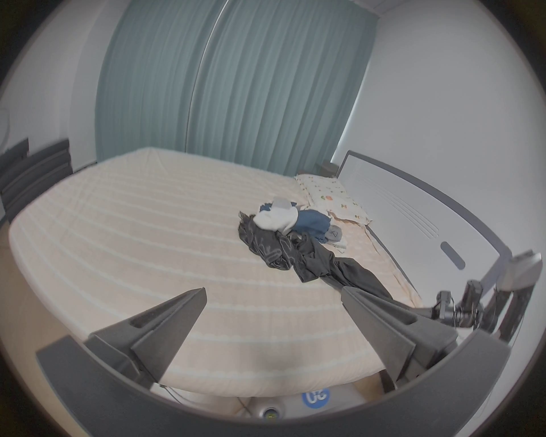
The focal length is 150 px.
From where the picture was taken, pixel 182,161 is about 102.1 centimeters away.
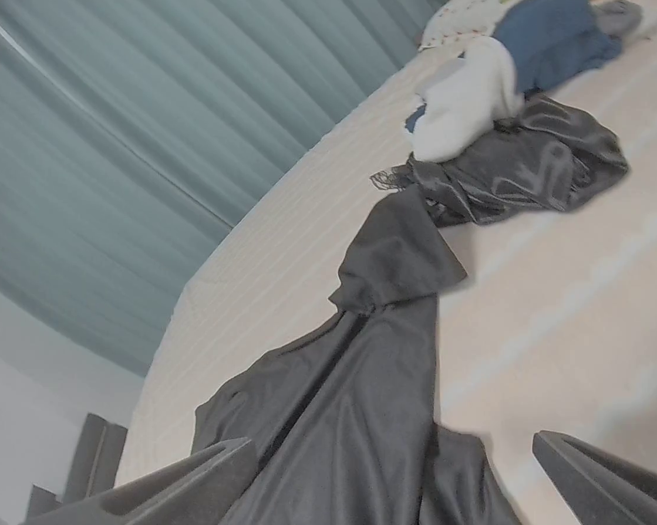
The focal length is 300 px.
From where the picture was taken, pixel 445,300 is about 25.4 centimeters away.
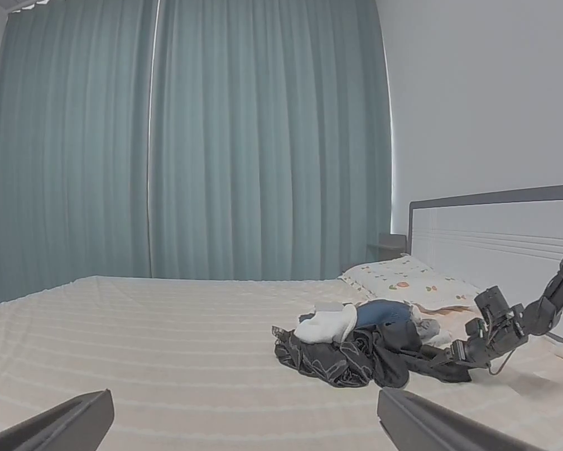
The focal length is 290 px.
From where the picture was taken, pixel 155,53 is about 186.8 centimeters away.
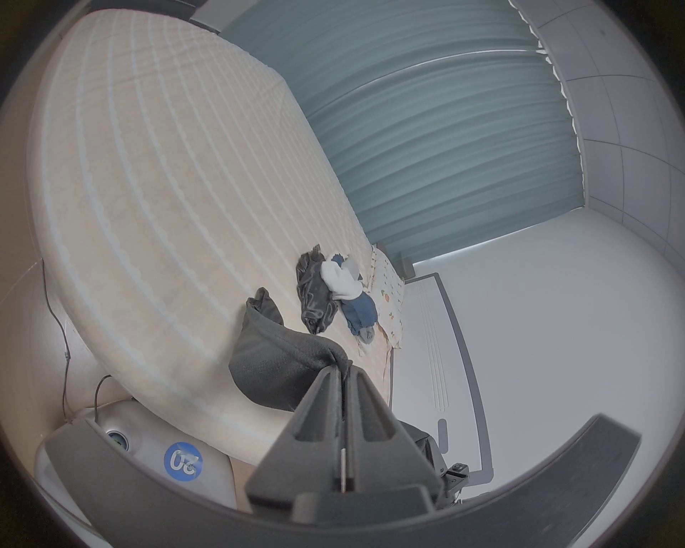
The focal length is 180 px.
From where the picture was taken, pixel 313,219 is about 72.8 centimeters away.
